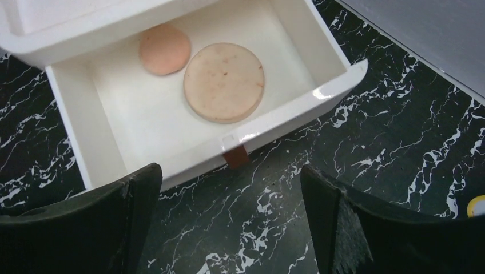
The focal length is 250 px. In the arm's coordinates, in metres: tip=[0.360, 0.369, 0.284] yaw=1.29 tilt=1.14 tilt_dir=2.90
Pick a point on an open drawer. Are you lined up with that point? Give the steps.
Open drawer: pixel (286, 114)
Where the gripper would land if lowered vertically: (249, 193)
Gap right in the image ≈ 0.041 m
Gap up in the image ≈ 0.050 m
Image right, in the arm's axes = (cos(yaw), sin(yaw)) = (cos(1.29), sin(1.29)) = (0.277, 0.961)
Image up, in the arm's axes = (-sin(yaw), cos(yaw)) = (-0.961, 0.277)
Move = gap right · image right + gap up · image up = 0.041 · (0.277, 0.961) + 0.050 · (-0.961, 0.277) = (-0.037, 0.053) m
Target = tip + move = (0.360, 0.369) + (-0.037, 0.053) = (0.323, 0.422) m
Distance to move = √((-0.037)² + 0.053²) = 0.065 m
Lined up (within 0.02 m)? 0.065 ≥ 0.02, so no
